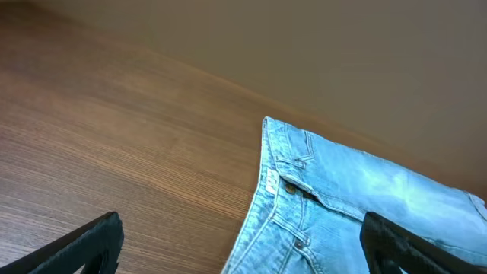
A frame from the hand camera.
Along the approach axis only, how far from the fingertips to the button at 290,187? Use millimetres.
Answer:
217 millimetres
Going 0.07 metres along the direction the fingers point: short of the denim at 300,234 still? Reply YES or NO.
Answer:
YES
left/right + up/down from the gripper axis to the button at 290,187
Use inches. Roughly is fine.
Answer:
right: 3 inches / down: 6 inches
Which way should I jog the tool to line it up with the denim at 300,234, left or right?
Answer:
right
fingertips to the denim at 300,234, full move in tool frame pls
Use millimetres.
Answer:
right: 66 millimetres / down: 155 millimetres / forward: 136 millimetres
